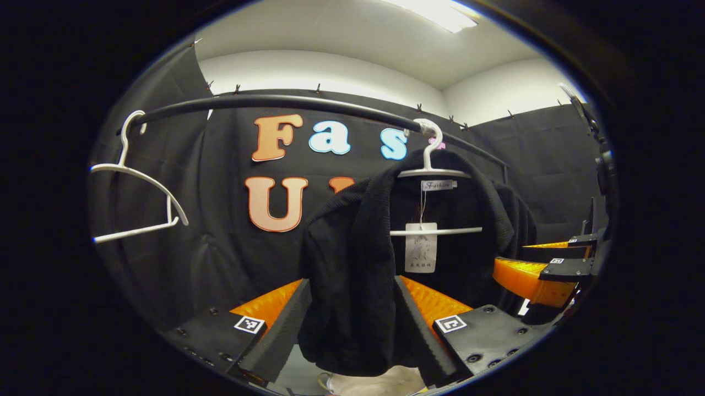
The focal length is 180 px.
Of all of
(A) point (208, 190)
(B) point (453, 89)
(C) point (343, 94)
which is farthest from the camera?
(B) point (453, 89)

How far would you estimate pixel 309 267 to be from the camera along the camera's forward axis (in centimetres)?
23.1

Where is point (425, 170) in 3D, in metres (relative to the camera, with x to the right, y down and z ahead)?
(0.100, -0.046, 0.221)

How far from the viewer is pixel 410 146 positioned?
1.044 m

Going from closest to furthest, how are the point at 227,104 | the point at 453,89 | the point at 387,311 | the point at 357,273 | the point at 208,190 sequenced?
the point at 227,104 < the point at 387,311 < the point at 357,273 < the point at 208,190 < the point at 453,89

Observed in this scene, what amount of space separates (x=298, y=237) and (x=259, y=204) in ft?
0.869

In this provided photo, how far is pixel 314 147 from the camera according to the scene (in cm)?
86.8

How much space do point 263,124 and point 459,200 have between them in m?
0.990

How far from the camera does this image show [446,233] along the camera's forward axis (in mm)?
219

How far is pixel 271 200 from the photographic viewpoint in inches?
31.02

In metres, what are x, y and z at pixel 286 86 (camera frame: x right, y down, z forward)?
(-0.479, -0.942, 0.963)

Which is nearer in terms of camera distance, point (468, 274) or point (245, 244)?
point (468, 274)

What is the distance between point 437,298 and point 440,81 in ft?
10.428

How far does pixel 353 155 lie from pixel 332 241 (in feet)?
2.549

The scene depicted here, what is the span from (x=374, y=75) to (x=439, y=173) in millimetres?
2270

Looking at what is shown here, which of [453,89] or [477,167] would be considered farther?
[453,89]

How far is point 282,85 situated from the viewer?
965mm

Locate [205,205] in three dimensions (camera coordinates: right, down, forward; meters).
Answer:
(-0.715, 0.031, 0.644)

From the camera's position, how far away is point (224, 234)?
706mm

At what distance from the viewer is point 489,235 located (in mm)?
176

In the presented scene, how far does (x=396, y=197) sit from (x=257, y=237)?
77.9 cm

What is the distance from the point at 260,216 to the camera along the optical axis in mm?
767
